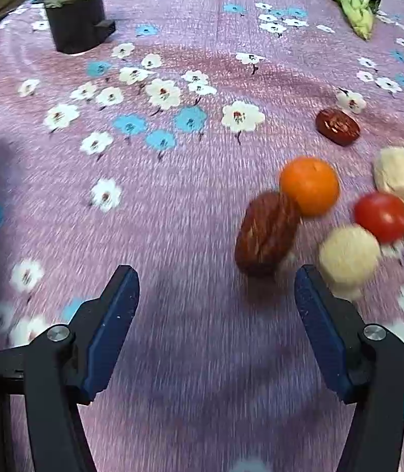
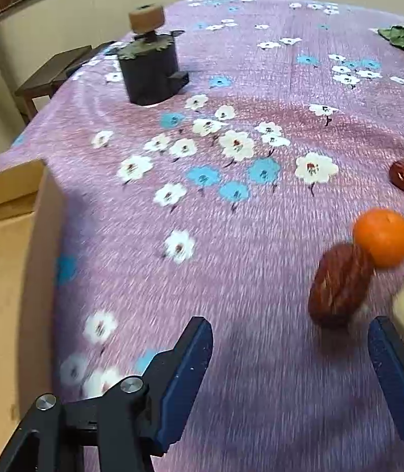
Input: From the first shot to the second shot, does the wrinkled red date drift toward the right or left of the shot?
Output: right
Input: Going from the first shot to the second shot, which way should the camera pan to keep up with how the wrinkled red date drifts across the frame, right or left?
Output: right
